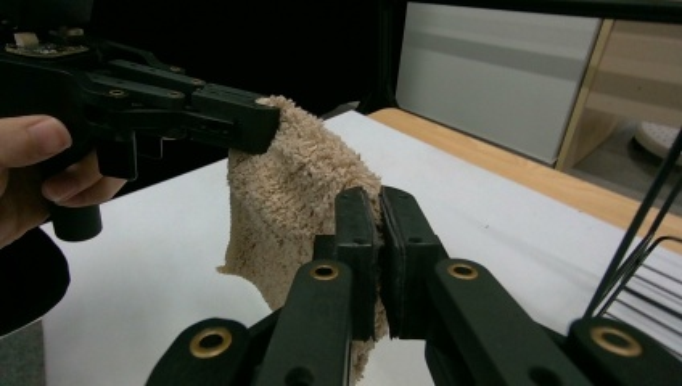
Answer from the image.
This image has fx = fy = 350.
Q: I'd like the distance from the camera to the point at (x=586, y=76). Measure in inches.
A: Roughly 48.4 inches.
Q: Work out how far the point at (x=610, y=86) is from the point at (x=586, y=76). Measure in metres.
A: Roughly 0.082 metres.
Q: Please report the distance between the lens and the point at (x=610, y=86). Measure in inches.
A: Maybe 47.2 inches.
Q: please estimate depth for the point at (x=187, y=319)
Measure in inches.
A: Looks like 12.1 inches.
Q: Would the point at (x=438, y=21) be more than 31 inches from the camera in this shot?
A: yes
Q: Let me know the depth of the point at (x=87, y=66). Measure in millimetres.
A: The depth is 167 millimetres.
